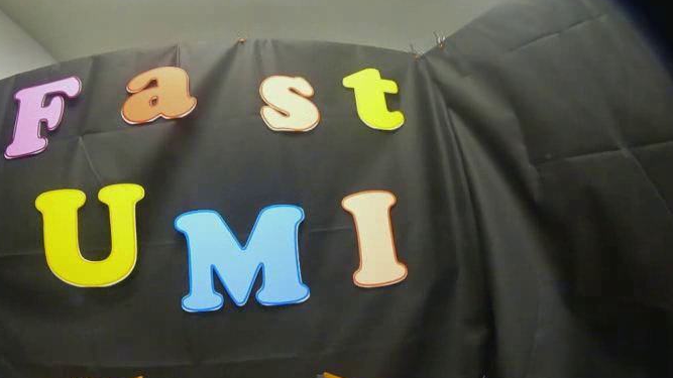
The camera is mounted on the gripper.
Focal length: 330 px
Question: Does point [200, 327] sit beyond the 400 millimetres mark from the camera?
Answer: Yes

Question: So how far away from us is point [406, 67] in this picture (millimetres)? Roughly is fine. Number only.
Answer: 1333

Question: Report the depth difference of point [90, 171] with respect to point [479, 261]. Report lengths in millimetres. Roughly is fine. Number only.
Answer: -239

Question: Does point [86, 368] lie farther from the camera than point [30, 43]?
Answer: No

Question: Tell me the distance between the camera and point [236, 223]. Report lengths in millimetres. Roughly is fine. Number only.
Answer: 844

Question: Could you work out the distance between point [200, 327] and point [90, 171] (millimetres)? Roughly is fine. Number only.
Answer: 612

